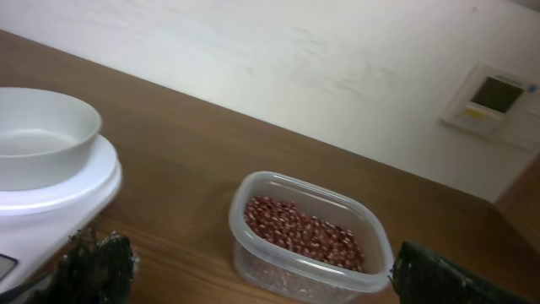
> If the camera pans steadily, which direction, left or right, keeps the scale @ <45, 212> in view the longest?
left
> Assuming grippers parked at each side edge of the image and the closer one picks things up, will the right gripper pick up the scale @ <45, 212>?
no
